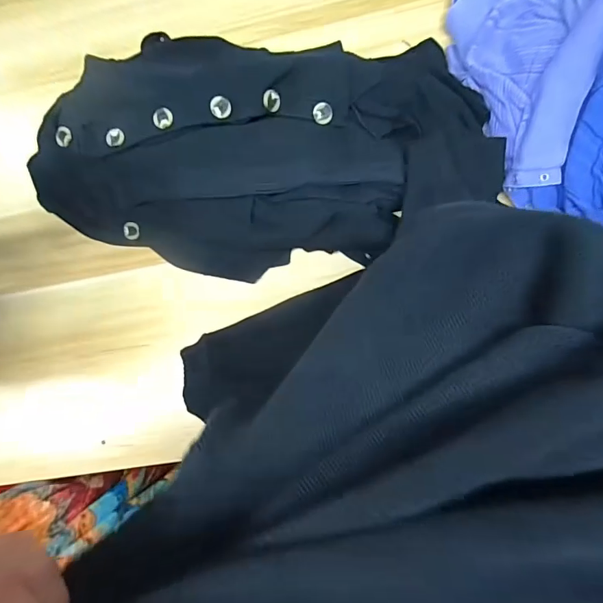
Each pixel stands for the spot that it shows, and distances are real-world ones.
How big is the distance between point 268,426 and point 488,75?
0.591m

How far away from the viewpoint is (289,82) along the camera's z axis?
54.2 cm

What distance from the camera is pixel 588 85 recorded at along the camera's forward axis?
19.26 inches

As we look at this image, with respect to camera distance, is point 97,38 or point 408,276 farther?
point 97,38

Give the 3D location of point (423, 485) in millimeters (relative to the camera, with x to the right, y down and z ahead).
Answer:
(47, 70, 153)

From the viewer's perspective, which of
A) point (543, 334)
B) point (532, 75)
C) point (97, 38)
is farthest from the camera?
point (97, 38)

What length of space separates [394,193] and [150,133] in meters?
0.351

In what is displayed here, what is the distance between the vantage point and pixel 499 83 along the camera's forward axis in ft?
1.826

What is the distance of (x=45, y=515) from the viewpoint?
565 millimetres

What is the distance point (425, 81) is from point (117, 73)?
1.483ft

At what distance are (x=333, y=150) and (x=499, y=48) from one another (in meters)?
0.275

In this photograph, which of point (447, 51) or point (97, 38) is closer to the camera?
point (447, 51)

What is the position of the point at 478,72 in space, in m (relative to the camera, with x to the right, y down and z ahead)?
(0.253, -0.328, 0.571)

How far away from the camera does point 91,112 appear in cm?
58.3

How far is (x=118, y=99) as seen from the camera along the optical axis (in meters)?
0.576

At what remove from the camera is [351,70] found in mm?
557

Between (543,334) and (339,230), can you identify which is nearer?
(543,334)

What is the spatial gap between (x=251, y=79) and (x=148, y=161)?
0.183 meters

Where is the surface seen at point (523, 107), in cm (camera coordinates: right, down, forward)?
(29.7, -25.9, 53.6)

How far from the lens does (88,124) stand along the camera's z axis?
57.9cm

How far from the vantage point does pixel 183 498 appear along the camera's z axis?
0.198 m

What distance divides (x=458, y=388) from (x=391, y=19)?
0.681 metres

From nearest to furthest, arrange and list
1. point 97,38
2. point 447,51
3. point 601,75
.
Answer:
1. point 601,75
2. point 447,51
3. point 97,38
